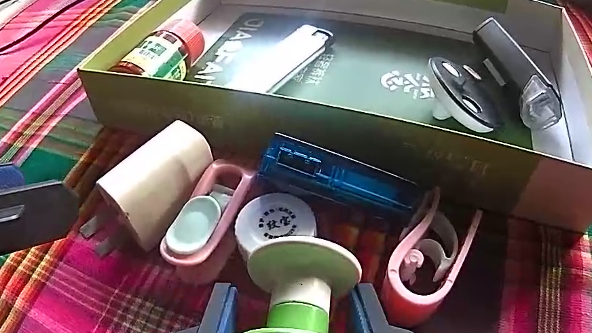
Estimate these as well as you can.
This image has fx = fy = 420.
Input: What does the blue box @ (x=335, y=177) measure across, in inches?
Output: about 0.6 inches
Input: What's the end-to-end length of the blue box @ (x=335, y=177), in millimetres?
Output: about 54 millimetres
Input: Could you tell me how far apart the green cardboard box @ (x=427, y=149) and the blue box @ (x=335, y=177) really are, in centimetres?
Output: about 3.6 centimetres
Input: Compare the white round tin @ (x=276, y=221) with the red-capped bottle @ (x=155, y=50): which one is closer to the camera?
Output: the white round tin
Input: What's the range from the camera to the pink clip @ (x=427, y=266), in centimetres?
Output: about 13.1 centimetres
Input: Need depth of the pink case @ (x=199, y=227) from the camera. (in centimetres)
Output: about 13.3 centimetres
